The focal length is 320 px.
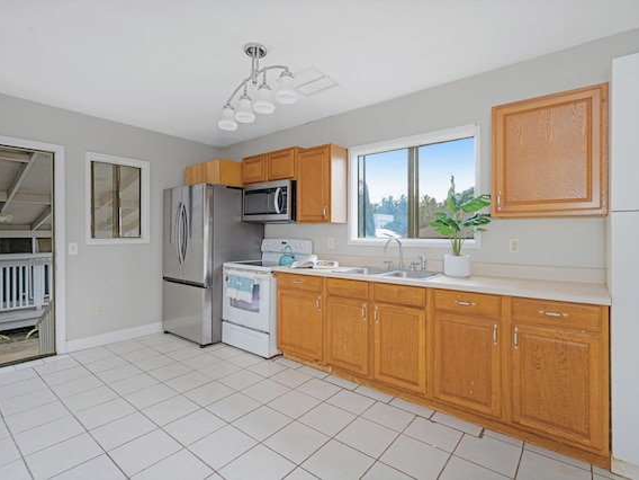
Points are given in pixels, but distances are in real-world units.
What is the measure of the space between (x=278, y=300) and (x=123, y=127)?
2.80 metres

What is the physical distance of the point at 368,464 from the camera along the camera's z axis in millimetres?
1754

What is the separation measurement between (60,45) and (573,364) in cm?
386

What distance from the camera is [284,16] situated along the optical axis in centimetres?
195

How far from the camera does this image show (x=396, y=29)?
209 cm

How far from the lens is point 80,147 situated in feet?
11.6

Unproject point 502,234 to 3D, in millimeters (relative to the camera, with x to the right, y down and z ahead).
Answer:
(1439, -40, 2519)

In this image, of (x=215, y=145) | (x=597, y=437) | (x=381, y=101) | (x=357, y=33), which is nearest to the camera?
(x=597, y=437)

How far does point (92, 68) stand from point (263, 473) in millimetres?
3135

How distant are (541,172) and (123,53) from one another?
3086 mm

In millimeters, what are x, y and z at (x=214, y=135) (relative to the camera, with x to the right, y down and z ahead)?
(-1417, -1406, 4346)

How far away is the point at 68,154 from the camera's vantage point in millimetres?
3441

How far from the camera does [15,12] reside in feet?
6.38

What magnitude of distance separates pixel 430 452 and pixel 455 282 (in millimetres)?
1058

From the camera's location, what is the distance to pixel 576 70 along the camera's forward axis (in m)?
2.25

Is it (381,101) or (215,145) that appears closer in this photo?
(381,101)

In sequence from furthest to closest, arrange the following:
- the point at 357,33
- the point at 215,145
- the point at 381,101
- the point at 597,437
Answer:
the point at 215,145 > the point at 381,101 > the point at 357,33 > the point at 597,437

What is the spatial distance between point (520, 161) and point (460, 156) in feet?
2.20

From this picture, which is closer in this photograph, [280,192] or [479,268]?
[479,268]

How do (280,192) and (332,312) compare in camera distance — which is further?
(280,192)

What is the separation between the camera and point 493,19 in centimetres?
198

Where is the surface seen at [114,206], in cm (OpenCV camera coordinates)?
(-248, -40, 390)

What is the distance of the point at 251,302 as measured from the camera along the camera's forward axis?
3.40 metres
